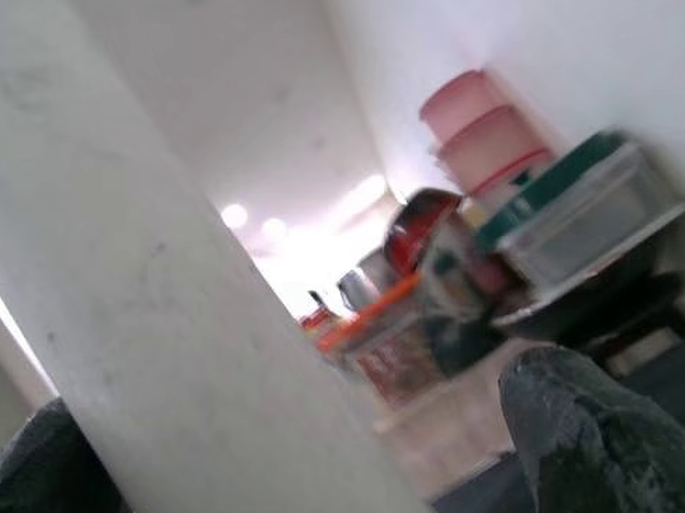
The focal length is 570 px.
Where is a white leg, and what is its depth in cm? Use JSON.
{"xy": [170, 353], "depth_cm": 6.5}
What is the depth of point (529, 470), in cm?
8.9
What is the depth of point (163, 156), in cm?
7.3
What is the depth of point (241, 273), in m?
0.070
